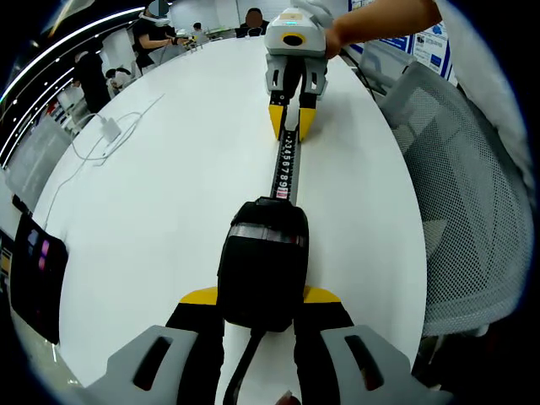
Q1. Please report the distance between the lens and pixel (402, 236). I need it in m. No need to be exact.
A1. That's 0.16 metres.

Q2. Find the depth of pixel (231, 67). I need it in m. No need to be exact.
A2. I'd say 0.47 metres.

Q3. Quick one: pixel (253, 81) nearer the lens than pixel (409, 240)?
A3. Nope

